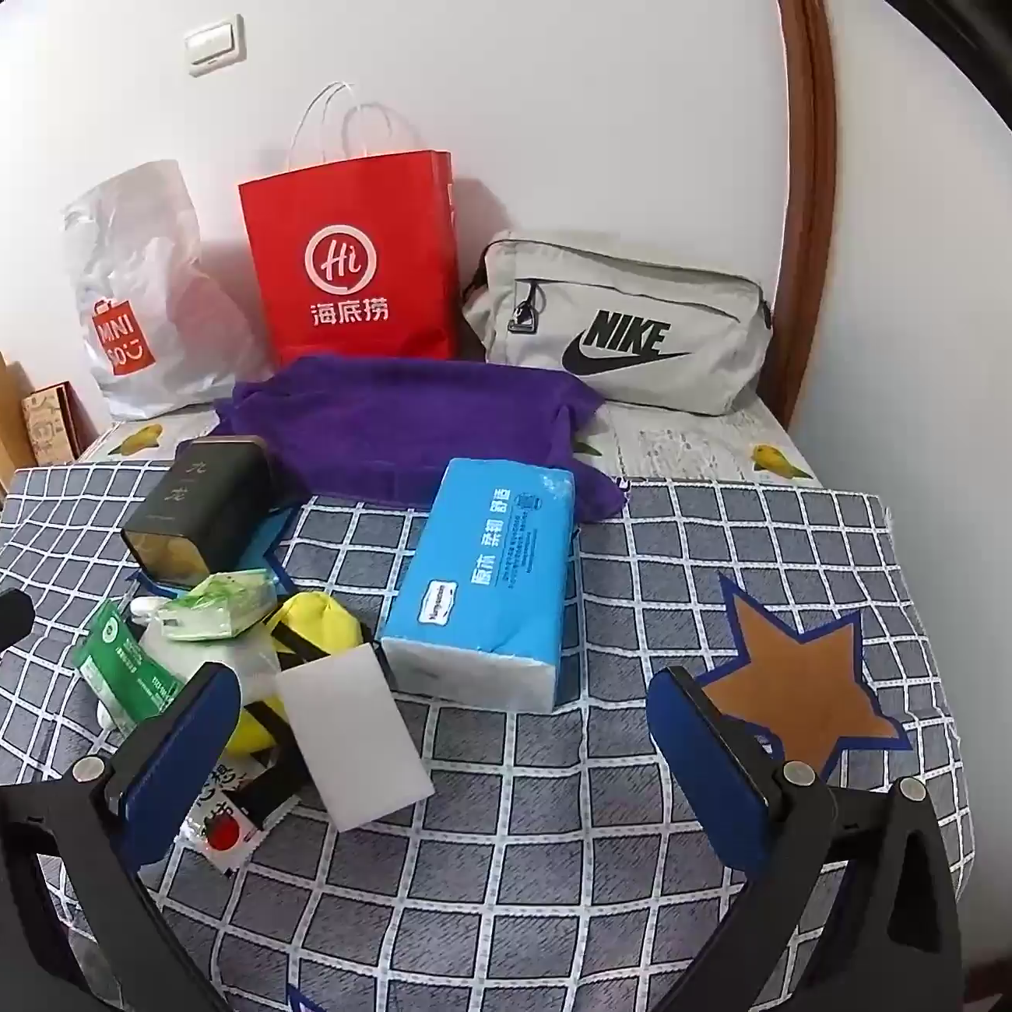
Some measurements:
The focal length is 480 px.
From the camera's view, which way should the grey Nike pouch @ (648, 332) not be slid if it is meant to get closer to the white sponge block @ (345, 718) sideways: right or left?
Right.

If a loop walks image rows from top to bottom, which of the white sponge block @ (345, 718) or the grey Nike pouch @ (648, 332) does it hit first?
The grey Nike pouch.

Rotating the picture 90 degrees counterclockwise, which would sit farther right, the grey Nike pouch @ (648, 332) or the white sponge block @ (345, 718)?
The white sponge block.

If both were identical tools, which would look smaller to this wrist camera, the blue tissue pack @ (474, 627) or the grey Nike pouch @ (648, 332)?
The grey Nike pouch.

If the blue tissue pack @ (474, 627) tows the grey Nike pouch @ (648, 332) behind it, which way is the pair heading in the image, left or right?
Left.

